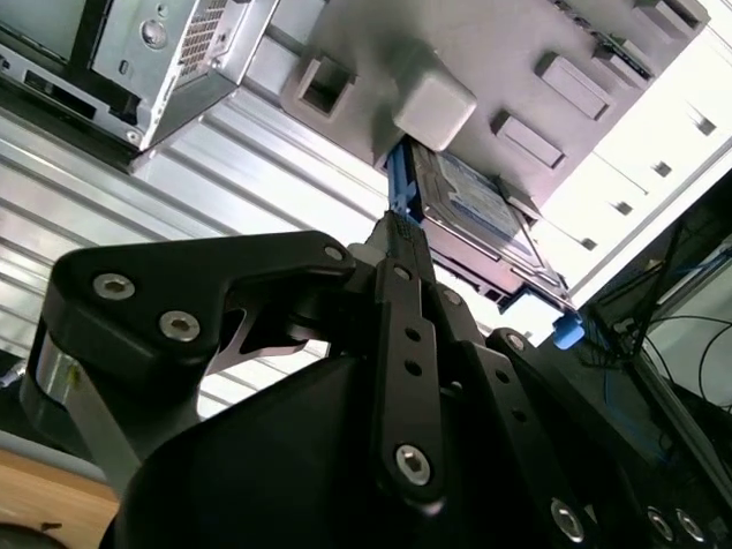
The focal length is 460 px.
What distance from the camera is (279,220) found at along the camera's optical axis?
15.19 inches

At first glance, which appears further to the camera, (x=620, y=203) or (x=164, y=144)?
(x=620, y=203)

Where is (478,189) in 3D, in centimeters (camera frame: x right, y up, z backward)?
(7.6, 5.7, -30.6)

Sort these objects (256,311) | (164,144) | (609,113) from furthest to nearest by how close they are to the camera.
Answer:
(609,113), (164,144), (256,311)

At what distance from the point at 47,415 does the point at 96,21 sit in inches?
5.67

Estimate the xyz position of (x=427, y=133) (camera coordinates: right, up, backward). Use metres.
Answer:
(0.027, 0.063, -0.203)

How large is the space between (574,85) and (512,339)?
0.861 feet

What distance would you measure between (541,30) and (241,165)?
9.29 inches

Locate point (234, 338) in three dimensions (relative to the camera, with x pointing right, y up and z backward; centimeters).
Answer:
(-2.8, -1.4, -9.8)

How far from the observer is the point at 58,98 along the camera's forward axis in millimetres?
176

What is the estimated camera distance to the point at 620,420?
5.506 ft

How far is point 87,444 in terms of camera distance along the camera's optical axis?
7.6 centimetres

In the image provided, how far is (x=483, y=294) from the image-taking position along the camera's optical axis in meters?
0.238

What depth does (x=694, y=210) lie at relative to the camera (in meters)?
1.185

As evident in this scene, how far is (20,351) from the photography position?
46.1 centimetres

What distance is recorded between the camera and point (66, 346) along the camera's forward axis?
7.3cm

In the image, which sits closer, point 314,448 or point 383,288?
point 314,448

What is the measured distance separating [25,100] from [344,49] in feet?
0.653

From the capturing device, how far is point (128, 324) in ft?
0.229

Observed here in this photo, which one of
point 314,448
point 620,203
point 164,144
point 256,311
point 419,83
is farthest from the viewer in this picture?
point 620,203

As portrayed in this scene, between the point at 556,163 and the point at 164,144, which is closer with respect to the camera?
the point at 164,144

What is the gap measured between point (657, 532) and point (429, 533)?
0.139ft

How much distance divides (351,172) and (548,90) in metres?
0.155
